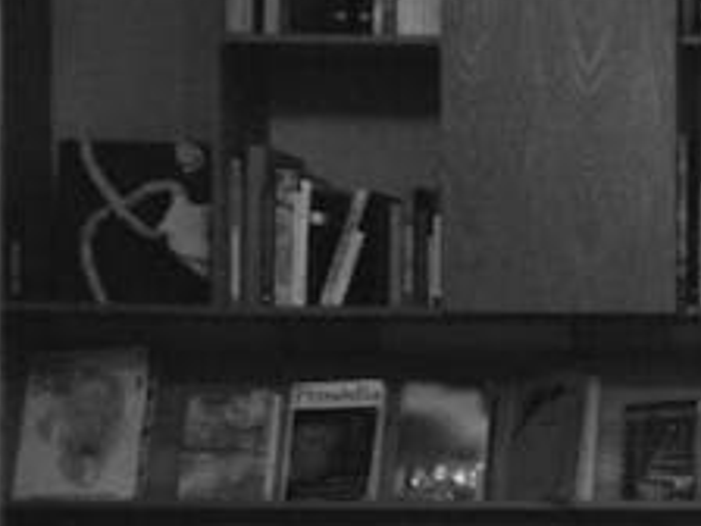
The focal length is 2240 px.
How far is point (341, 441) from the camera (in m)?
4.41
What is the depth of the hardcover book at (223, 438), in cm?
441.8
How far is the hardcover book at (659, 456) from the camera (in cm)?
442.6
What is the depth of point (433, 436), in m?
4.44
